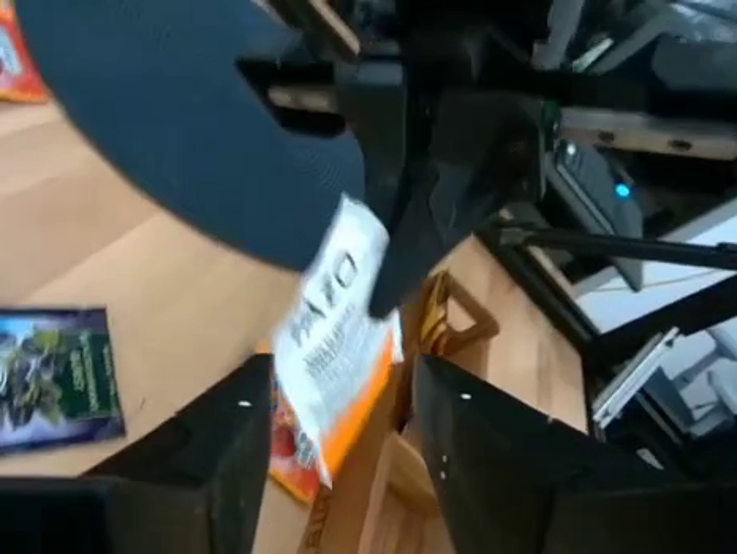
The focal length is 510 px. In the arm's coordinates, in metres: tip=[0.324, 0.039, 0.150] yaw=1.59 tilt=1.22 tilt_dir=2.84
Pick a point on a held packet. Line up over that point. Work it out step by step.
Held packet: pixel (326, 342)
Going straight down, the gripper lands at: (67, 551)
Error right in the picture ≈ 0.017 m
Error up in the picture ≈ 0.032 m
Picture right, in the arm's axes = (cos(yaw), sin(yaw)) = (cos(1.59), sin(1.59)) = (-0.019, 1.000)
Picture up, in the arm's axes = (-sin(yaw), cos(yaw)) = (-1.000, -0.019)
Move = error right · picture right + error up · picture up = 0.017 · (-0.019, 1.000) + 0.032 · (-1.000, -0.019) = (-0.032, 0.016) m
New position = tip + move = (0.324, 0.039) + (-0.032, 0.016) = (0.292, 0.055) m
Distance to move = √((-0.032)² + 0.016²) = 0.036 m
Already lined up (within 0.02 m)? 0.036 ≥ 0.02, so no
